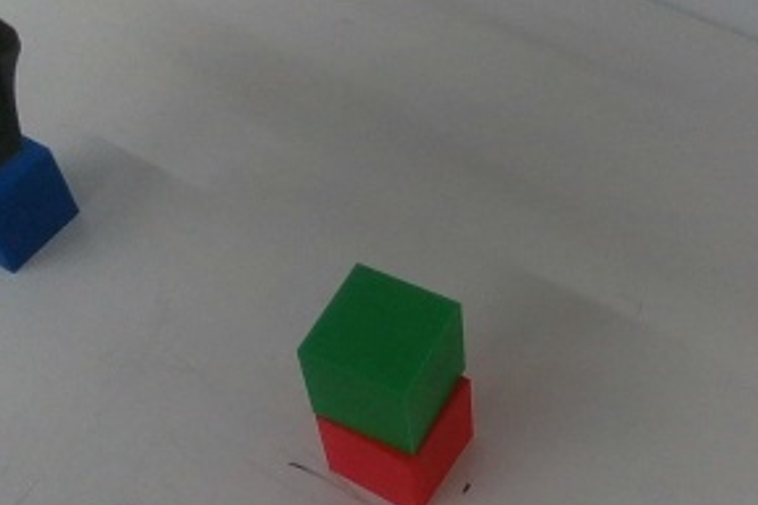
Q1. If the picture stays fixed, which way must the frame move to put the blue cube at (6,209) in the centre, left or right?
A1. left

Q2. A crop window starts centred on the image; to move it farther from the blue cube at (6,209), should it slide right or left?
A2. right

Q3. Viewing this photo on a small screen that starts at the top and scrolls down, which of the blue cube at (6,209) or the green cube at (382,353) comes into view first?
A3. the blue cube

